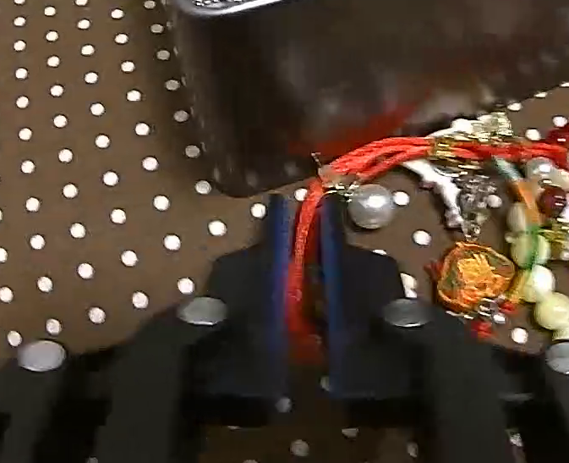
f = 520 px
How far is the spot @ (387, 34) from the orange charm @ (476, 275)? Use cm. 6.3
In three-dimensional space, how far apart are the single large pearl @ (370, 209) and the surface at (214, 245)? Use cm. 3.9
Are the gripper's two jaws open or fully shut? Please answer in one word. Open
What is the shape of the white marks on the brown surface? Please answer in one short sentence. The white marks are round dots.
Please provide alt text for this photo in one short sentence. A robotic gripper reaches towards a red cord with beads and charms beside a dark, glossy object on a spotted brown surface.
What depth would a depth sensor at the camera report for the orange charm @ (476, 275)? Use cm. 12.1
